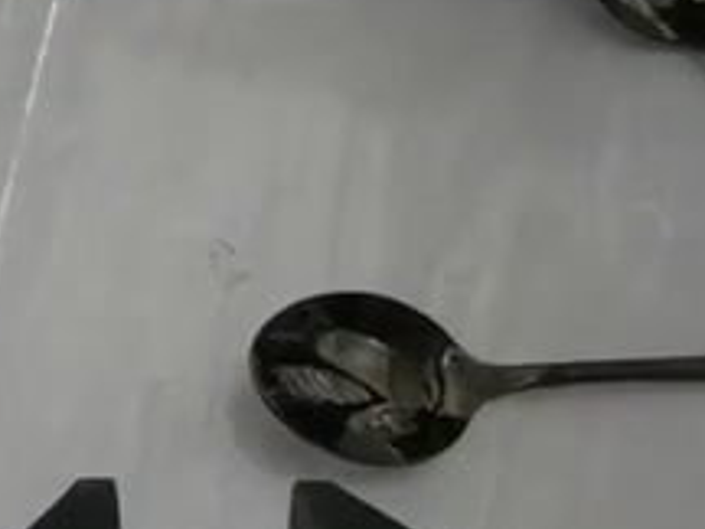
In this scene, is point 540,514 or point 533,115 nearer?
point 540,514

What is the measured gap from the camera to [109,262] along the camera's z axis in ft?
0.79

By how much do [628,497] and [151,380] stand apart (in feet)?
0.35

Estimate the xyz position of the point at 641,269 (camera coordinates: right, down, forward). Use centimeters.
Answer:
(6.6, 0.2, 27.0)

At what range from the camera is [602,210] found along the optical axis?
275 mm

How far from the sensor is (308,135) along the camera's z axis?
267 millimetres

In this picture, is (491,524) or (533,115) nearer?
(491,524)

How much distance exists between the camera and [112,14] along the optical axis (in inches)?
10.62

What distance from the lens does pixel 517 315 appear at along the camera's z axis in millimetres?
258

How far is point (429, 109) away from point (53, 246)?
0.10 m

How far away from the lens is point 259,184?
10.17 inches

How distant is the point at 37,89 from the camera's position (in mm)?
256

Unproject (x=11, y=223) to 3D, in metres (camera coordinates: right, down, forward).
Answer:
(-0.080, -0.010, 0.241)

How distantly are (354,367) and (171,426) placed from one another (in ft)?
0.14

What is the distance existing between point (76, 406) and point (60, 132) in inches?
2.76

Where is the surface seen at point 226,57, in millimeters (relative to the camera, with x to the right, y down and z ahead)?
(-32, -52, 271)

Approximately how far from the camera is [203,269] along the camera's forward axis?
0.25m

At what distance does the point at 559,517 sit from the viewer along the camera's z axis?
0.24m

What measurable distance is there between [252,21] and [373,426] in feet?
0.37

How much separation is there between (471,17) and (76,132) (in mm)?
107
